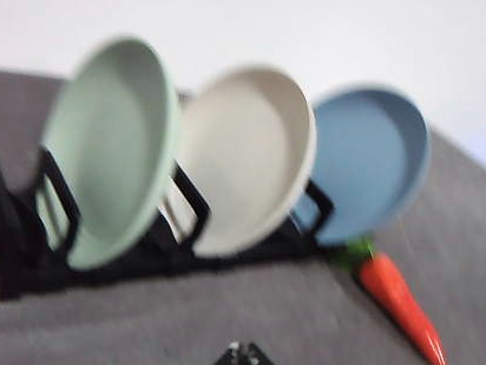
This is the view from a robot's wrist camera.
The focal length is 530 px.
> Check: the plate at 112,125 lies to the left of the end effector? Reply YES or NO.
YES
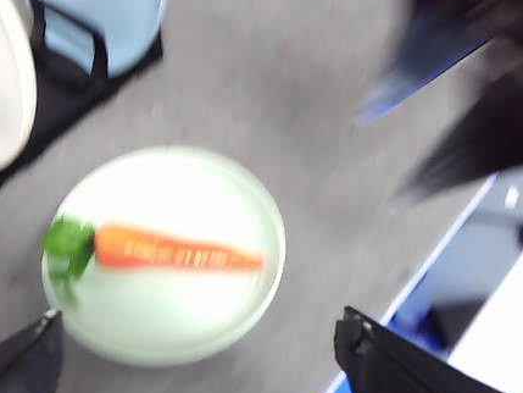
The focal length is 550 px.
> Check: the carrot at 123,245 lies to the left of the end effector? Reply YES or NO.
YES
